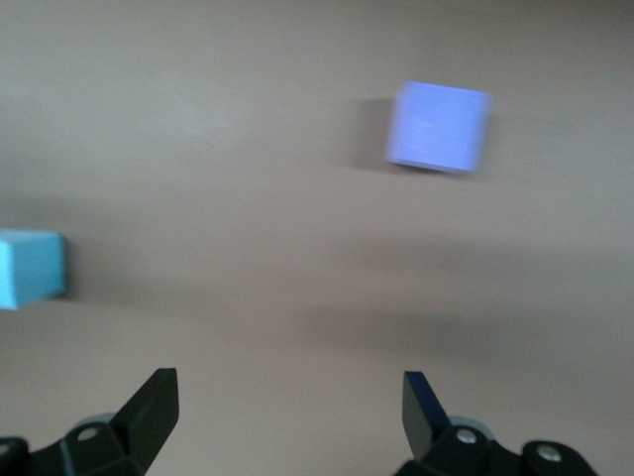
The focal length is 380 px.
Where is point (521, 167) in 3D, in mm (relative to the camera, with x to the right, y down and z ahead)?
(188, -67, 354)

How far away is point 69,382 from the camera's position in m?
0.416

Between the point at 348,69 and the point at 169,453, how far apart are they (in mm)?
443

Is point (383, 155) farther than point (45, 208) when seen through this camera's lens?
No

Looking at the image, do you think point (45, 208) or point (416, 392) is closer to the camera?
point (416, 392)

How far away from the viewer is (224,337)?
39.7 centimetres

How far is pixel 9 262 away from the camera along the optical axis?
0.332 m

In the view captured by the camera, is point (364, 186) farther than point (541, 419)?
No

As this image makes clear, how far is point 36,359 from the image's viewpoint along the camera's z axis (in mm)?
415

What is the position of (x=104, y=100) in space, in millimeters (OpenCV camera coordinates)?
(-209, -135, 368)

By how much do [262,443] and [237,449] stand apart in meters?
0.029

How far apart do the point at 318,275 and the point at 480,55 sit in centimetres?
25.2

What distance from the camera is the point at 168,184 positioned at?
37.7cm

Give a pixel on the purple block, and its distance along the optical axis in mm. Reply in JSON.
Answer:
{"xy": [438, 127], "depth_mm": 298}

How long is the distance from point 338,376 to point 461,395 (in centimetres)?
12.7

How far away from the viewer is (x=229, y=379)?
0.404 m

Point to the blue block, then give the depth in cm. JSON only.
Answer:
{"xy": [31, 269], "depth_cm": 35.6}

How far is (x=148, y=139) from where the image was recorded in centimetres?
37.1

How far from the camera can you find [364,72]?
0.350 m
